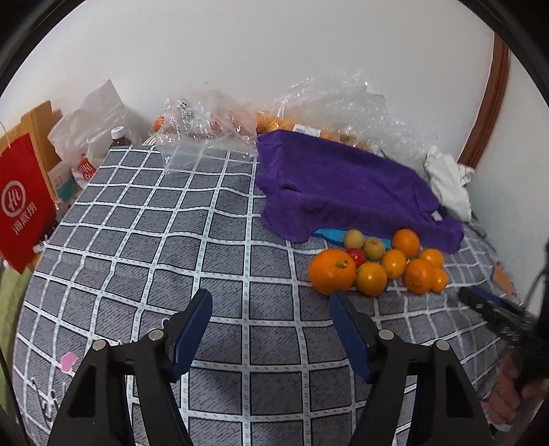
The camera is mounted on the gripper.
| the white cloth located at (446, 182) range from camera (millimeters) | 363 |
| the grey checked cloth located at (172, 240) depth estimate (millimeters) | 187 |
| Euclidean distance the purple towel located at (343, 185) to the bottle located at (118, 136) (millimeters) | 428 |
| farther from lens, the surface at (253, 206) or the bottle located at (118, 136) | bottle located at (118, 136) |
